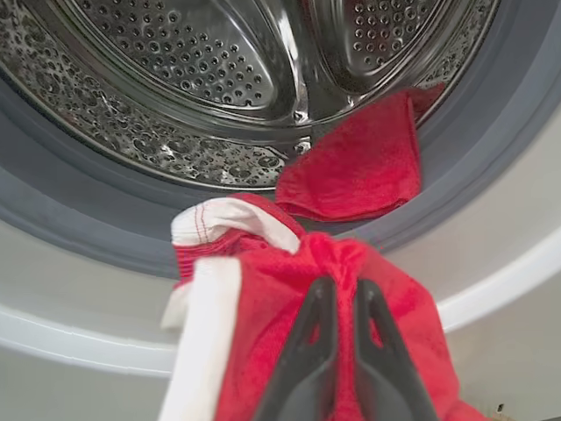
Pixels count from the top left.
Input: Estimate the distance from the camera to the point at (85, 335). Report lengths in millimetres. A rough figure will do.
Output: Roughly 277 millimetres.
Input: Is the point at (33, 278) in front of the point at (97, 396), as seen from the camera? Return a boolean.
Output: True
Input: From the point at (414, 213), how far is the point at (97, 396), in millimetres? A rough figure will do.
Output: Roughly 258 millimetres.
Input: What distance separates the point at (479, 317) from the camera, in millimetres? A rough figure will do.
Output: Roughly 255 millimetres.
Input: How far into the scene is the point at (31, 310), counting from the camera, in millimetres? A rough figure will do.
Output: Roughly 274 millimetres.
